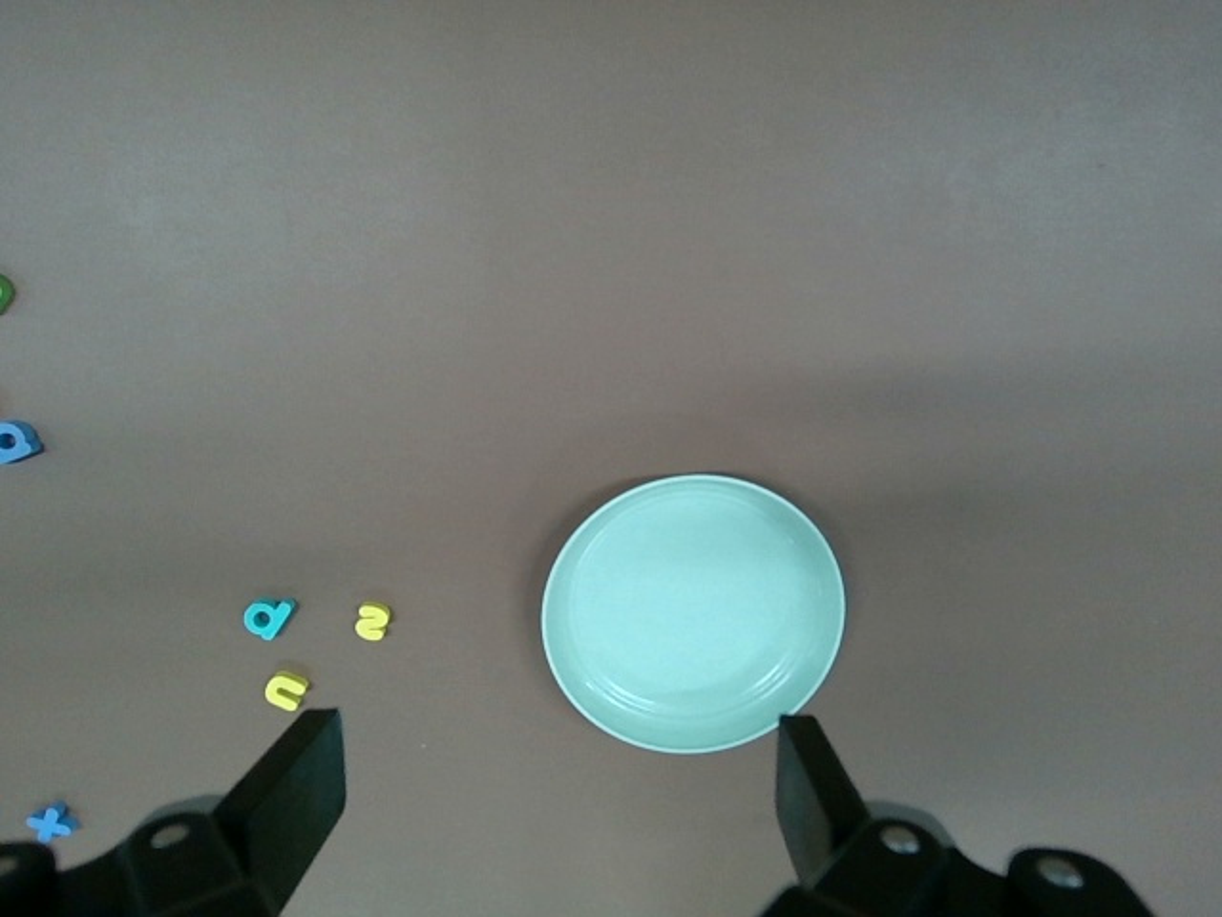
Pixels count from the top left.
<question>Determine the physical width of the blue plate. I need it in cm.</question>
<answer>19.6</answer>
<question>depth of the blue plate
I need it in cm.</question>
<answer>49.9</answer>
